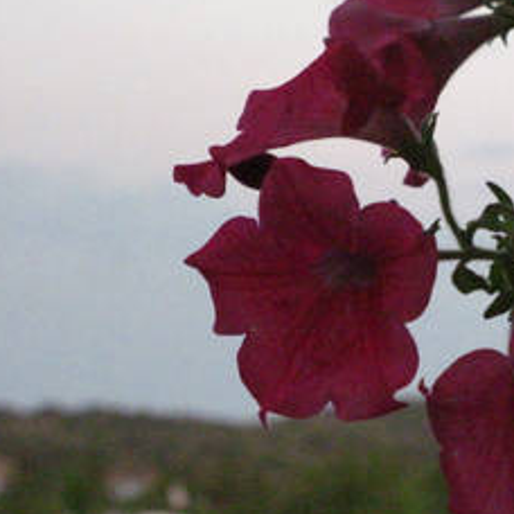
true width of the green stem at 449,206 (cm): 0.3
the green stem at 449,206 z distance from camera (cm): 45.1
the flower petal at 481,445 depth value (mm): 446
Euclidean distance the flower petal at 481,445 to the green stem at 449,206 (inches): 2.2
